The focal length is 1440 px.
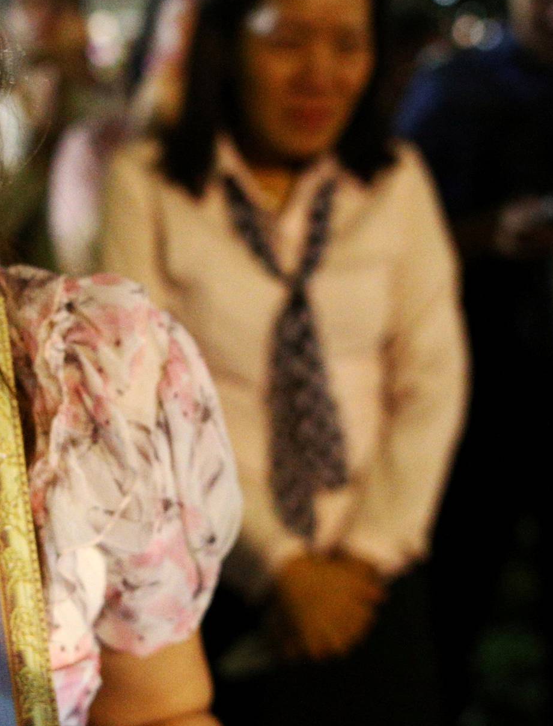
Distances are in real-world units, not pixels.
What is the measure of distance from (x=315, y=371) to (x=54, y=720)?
1200mm

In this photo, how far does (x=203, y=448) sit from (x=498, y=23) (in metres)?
4.64

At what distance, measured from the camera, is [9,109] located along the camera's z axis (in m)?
1.59

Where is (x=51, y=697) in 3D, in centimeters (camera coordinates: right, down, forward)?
(-13, 20, 87)

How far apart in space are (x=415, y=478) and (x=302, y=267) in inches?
13.9

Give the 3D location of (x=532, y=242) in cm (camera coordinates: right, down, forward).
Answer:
(46, -22, 260)

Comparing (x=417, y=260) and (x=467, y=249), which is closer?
(x=417, y=260)

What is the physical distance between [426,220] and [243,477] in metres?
0.52

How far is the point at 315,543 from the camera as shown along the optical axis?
205 centimetres

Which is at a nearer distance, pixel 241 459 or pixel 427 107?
pixel 241 459

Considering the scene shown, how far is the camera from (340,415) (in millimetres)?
2073

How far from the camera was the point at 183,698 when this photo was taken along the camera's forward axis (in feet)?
3.53

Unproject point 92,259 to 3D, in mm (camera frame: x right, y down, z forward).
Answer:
(-267, -151, 2111)

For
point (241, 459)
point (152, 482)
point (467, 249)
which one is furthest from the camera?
point (467, 249)

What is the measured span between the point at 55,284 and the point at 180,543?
0.21m

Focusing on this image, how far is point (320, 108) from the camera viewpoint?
2.07 metres

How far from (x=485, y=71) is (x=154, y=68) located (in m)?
0.80

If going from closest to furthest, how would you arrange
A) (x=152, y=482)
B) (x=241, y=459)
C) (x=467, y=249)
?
(x=152, y=482)
(x=241, y=459)
(x=467, y=249)

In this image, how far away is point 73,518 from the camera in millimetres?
971

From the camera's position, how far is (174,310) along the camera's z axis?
2028 millimetres

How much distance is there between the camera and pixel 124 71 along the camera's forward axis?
12.9 feet

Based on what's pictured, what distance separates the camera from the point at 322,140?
6.88 feet

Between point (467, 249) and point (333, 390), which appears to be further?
point (467, 249)
